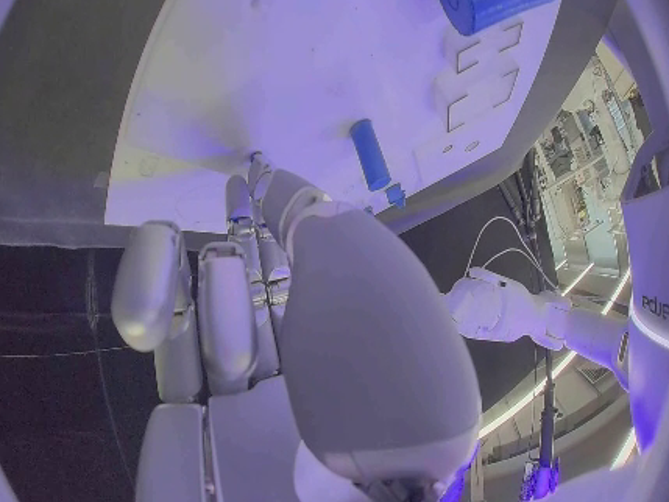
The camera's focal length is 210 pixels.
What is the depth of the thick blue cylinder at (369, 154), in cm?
12.4
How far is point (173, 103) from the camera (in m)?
0.086
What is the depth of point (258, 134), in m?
0.131
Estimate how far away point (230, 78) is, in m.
0.089
